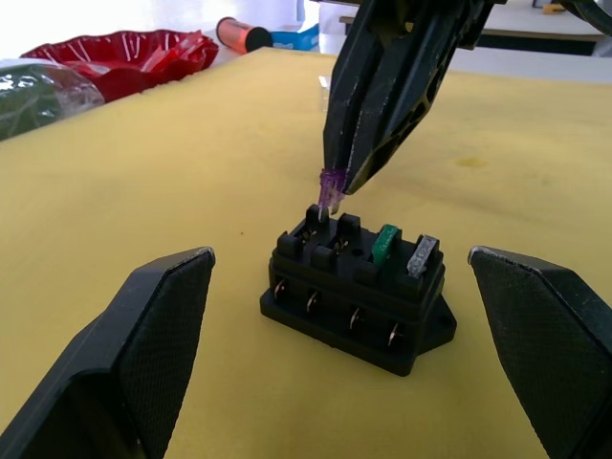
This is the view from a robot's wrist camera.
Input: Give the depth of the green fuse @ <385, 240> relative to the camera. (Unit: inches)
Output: 5.4 inches
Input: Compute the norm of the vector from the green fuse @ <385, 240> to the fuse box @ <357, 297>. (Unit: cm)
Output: 2.3 centimeters
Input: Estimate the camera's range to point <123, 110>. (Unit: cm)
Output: 37.8 centimeters
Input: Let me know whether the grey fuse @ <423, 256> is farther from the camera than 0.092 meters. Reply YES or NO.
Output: YES
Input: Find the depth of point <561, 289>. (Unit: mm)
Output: 70 millimeters
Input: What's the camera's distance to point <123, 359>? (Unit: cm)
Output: 5.8 centimeters
